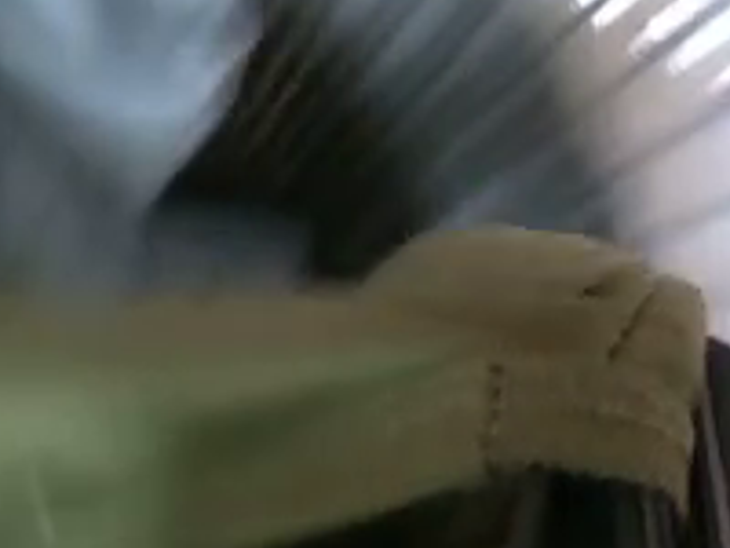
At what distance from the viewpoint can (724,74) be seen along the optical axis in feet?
1.428

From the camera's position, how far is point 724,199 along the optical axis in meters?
0.438

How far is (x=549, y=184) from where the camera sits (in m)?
0.530

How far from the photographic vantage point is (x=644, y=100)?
471mm

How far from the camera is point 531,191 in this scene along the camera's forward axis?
21.37 inches

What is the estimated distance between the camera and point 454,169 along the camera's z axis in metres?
0.585

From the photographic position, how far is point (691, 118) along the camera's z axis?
0.451m
